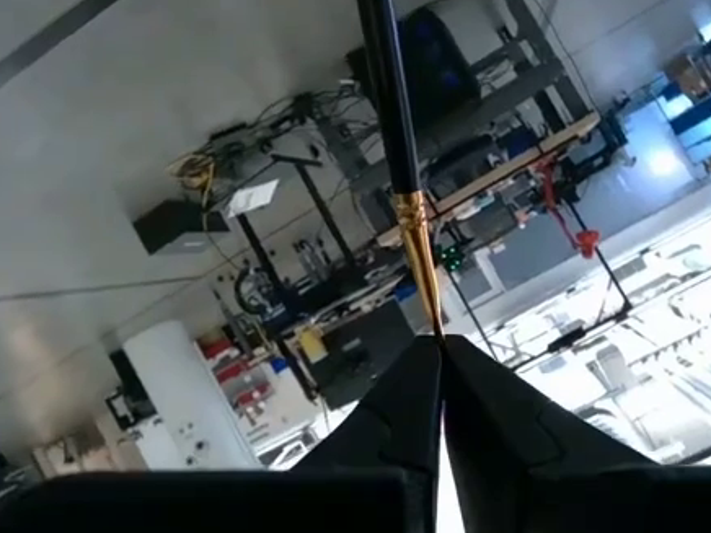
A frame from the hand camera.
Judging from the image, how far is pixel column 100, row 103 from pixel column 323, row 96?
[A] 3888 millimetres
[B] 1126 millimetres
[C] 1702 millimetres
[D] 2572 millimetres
[B]

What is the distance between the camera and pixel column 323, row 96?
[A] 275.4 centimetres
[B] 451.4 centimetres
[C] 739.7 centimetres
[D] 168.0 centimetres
[A]

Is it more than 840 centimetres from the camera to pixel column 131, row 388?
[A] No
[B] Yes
[A]

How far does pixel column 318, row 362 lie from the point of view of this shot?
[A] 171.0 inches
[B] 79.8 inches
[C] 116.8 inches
[C]

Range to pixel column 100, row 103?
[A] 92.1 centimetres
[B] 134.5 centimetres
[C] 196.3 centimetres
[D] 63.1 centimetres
[C]

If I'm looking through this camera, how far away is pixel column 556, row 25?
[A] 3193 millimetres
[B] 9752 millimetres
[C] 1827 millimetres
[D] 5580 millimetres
[A]

